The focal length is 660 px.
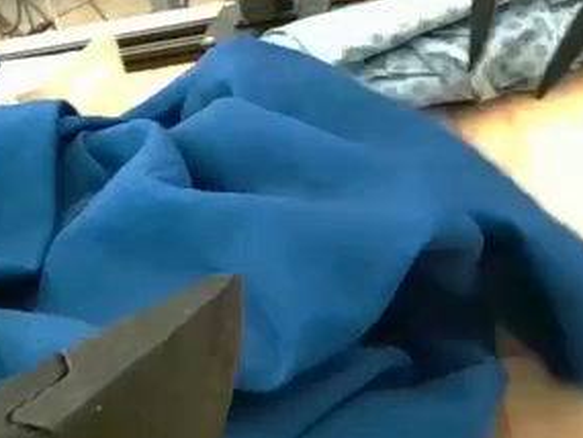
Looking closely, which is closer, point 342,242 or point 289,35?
point 342,242

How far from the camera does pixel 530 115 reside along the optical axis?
1.479ft

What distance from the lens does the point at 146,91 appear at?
652mm

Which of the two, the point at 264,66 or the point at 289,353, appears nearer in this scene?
the point at 289,353

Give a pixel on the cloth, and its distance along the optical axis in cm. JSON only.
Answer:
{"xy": [215, 228], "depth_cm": 19.7}

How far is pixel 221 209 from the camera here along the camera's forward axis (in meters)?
0.20

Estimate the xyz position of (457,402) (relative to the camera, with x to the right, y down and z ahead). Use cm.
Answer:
(4.9, 5.4, 19.4)

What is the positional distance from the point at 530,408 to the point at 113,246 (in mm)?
178

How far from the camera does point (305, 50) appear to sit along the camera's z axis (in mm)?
465

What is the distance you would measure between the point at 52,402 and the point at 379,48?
1.366 feet

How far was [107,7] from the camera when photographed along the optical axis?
3.00 m

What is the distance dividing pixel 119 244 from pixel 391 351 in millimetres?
86

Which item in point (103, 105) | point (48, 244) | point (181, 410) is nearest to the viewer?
point (181, 410)

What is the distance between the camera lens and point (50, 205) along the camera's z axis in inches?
9.41

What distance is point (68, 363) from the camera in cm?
7.8

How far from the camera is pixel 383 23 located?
460mm

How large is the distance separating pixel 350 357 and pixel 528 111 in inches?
13.04

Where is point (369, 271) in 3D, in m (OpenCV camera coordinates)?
(0.022, 0.014, 0.183)
